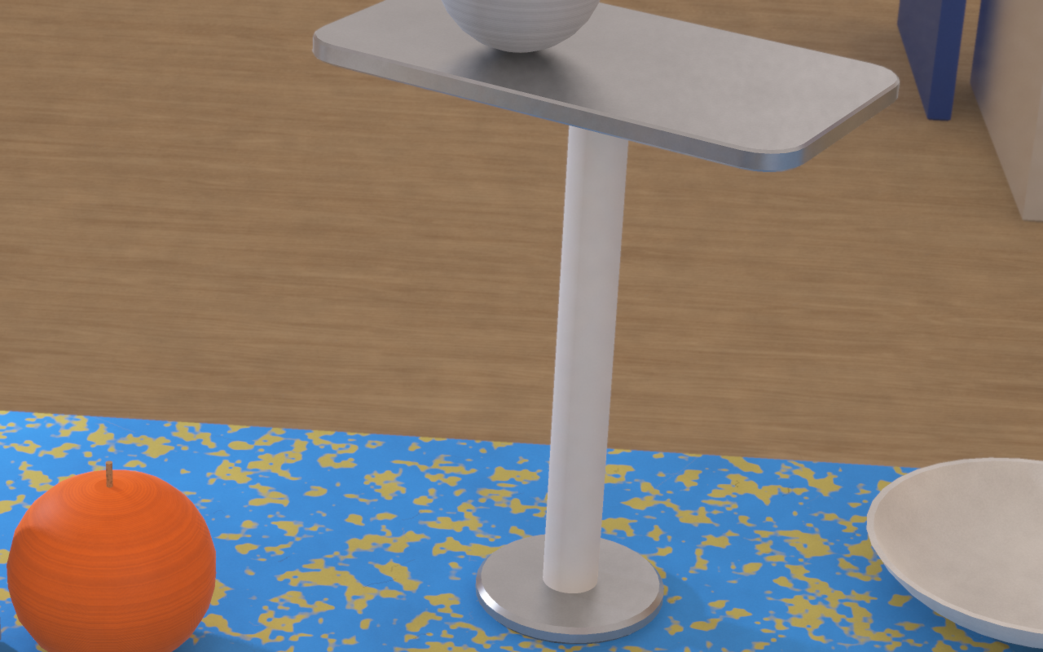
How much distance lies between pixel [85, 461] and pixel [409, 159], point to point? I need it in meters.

2.35 m

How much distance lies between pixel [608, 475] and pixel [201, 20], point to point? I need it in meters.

2.96 m

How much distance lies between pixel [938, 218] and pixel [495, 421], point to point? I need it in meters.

0.90 m

